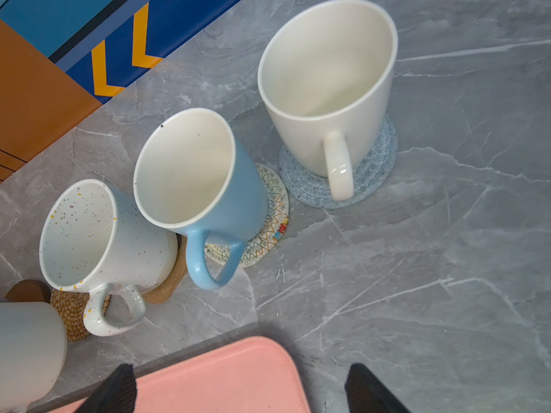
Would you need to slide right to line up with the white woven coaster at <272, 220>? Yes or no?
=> Yes.
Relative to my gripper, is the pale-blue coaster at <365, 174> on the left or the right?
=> I'd say right.
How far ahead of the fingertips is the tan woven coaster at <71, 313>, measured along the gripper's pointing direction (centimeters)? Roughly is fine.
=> 19 centimeters.
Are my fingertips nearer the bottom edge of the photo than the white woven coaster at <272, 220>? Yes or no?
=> Yes.
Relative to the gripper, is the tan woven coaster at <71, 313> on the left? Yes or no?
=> Yes.
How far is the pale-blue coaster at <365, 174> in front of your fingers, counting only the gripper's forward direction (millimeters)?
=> 165 millimeters along the approach axis.
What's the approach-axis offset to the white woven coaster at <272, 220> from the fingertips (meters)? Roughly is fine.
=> About 0.17 meters.
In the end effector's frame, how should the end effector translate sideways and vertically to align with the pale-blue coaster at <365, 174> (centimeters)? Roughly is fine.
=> You'd move 11 centimeters right and 2 centimeters up.
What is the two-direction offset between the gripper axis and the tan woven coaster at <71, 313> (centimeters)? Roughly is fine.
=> It's 22 centimeters left and 15 centimeters down.
